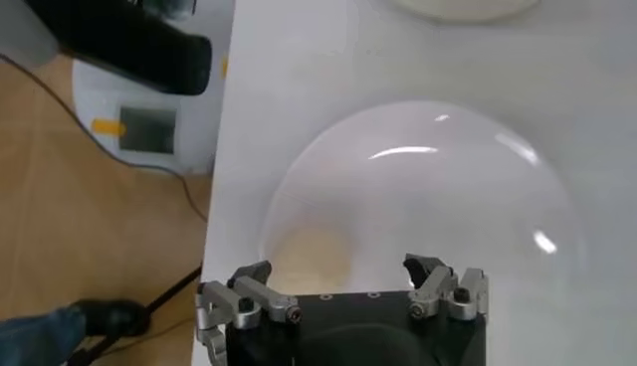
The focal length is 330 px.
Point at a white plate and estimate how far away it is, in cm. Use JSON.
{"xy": [419, 181], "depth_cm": 34.2}
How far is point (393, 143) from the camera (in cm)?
34.2
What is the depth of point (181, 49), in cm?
84.7
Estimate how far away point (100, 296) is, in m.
1.13
